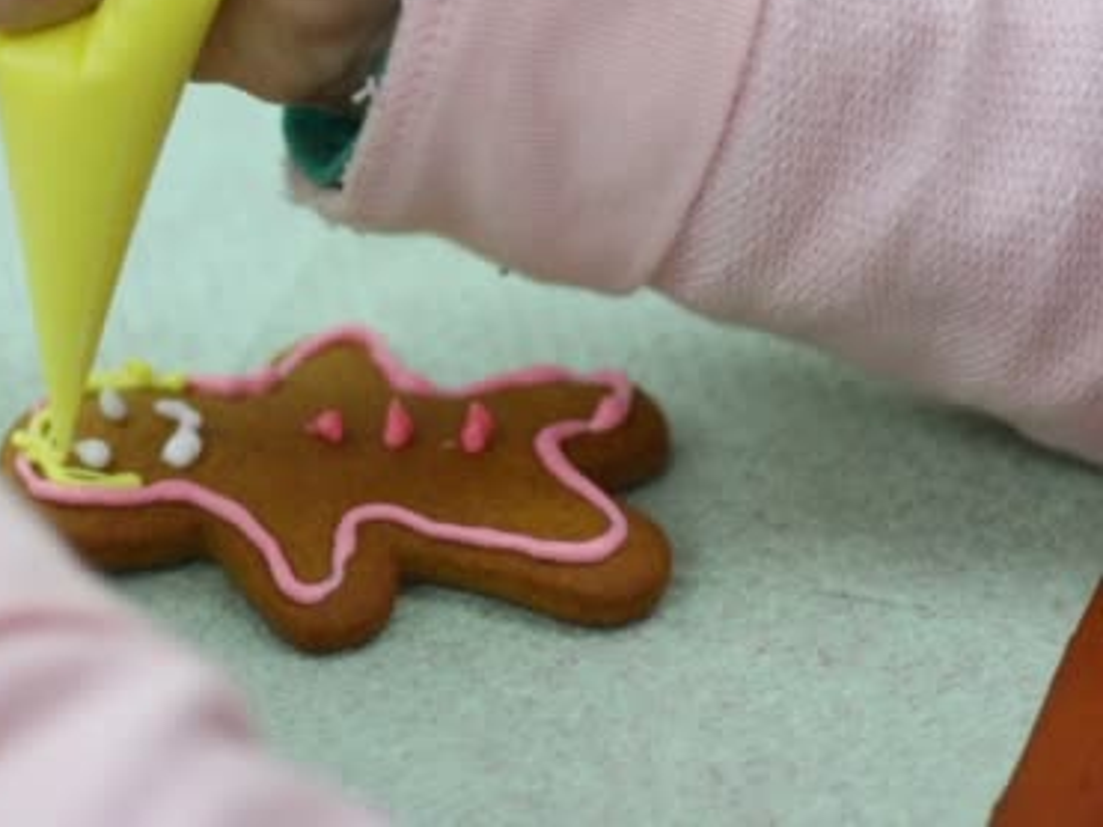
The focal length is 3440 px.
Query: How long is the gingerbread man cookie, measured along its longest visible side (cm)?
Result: around 9.9 centimetres
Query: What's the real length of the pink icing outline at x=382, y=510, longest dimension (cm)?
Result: around 9.1 centimetres
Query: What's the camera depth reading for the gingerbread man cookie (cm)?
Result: around 52.1 centimetres
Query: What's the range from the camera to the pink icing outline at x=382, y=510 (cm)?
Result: around 51.5 centimetres
